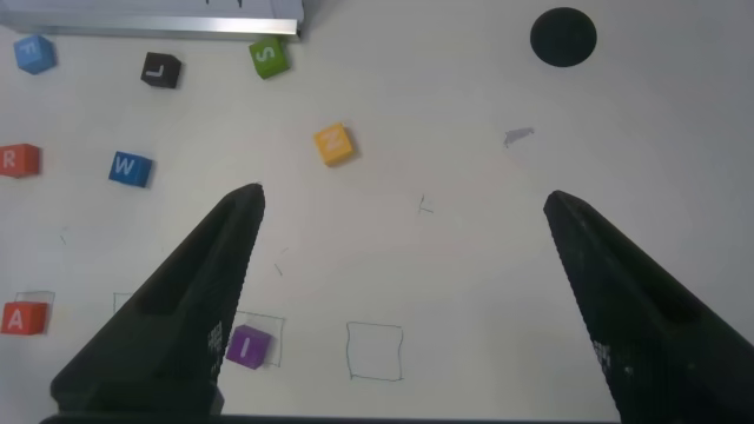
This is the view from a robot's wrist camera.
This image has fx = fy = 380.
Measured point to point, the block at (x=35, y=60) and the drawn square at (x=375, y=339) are 447 mm apart.
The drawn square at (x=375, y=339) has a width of 47 mm.
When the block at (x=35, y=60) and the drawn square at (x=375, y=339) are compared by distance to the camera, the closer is the drawn square.
